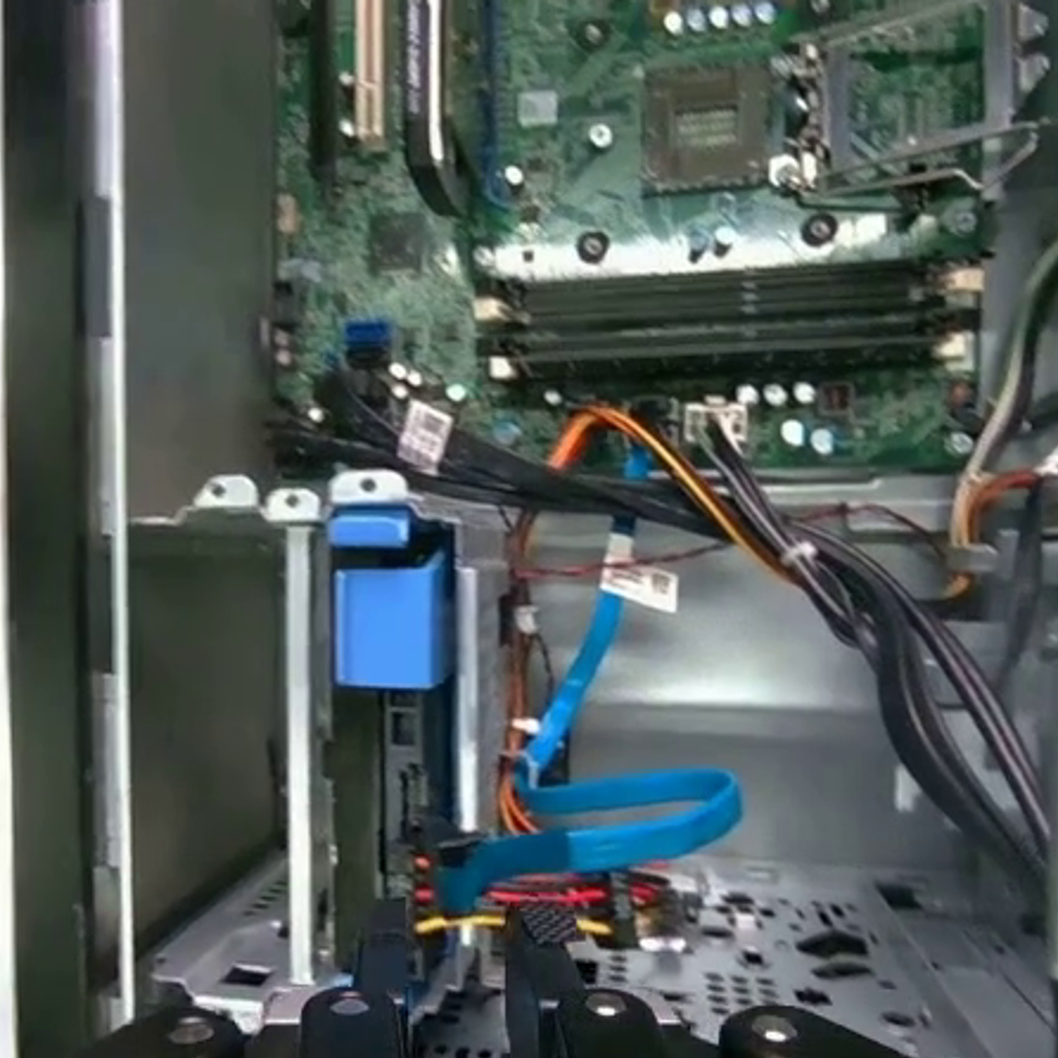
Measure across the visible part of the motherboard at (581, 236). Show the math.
Physical span ≈ 24.9 cm
Opposite edges: (278, 236), (992, 236)
Span in the image = 992 − 278 = 714 px
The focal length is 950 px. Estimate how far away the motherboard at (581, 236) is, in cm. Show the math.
Depth = focal length × physical span / span in the image = 950 × 24.9 / 714 = 33.1 cm
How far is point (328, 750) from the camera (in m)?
0.220
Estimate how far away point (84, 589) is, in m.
0.213
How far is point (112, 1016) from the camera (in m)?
0.219
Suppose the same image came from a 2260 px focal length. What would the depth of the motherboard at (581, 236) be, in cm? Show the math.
Depth = focal length × physical span / span in the image = 2260 × 24.9 / 714 = 78.8 cm
